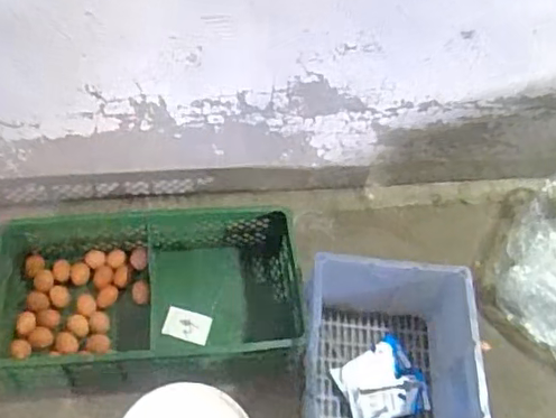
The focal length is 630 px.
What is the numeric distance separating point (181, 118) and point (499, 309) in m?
0.812

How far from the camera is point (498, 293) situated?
1.431 meters

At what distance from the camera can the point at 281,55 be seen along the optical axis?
122.8 cm

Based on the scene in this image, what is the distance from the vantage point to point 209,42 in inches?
45.90

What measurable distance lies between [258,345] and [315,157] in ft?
1.512

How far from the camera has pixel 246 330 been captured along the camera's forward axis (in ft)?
4.501

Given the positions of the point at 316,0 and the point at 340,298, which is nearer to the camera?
the point at 316,0

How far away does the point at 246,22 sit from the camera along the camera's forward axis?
3.732 ft

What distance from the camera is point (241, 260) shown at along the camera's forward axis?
1370 millimetres

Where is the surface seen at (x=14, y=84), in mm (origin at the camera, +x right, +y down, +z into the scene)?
(-498, -235, 1151)

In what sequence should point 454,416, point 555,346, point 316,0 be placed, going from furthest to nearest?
1. point 555,346
2. point 454,416
3. point 316,0

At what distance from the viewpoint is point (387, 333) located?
4.489ft

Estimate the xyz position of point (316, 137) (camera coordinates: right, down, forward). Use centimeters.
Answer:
(8.5, -16.3, 142.1)

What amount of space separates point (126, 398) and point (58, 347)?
17.2 cm

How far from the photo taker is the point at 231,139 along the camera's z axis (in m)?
1.407

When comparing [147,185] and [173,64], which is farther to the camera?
[147,185]

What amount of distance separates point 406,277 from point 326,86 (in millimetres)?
433

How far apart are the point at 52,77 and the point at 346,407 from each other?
86.2 cm

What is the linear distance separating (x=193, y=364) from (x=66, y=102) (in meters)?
0.568

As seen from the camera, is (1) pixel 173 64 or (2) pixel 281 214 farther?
(2) pixel 281 214

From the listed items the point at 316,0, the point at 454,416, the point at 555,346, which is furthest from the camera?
the point at 555,346

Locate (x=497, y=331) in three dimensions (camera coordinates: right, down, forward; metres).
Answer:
(0.484, 0.268, 1.455)

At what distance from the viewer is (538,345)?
1431 mm
